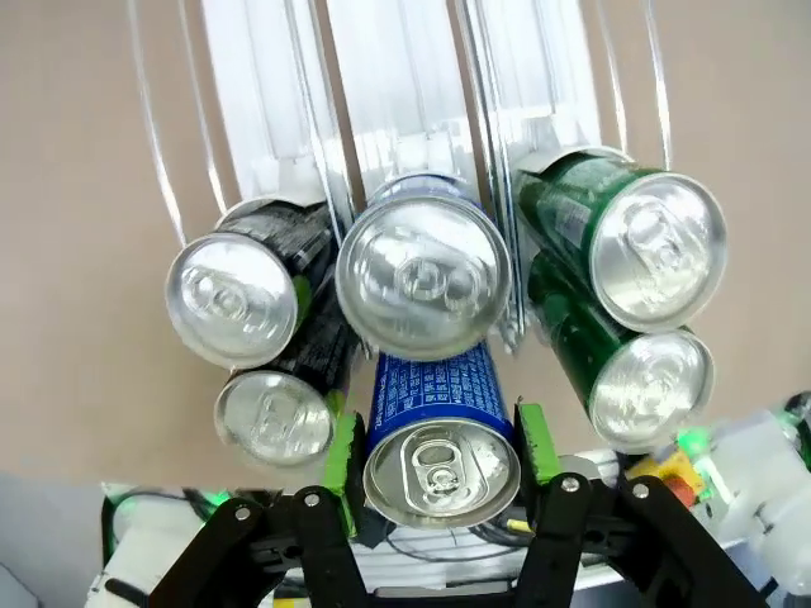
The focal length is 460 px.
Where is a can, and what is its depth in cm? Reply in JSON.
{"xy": [444, 469], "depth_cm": 13.9}
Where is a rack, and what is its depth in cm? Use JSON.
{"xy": [345, 95], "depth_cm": 23.5}
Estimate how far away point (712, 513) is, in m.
0.47
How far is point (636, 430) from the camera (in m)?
0.15
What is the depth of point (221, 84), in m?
0.23
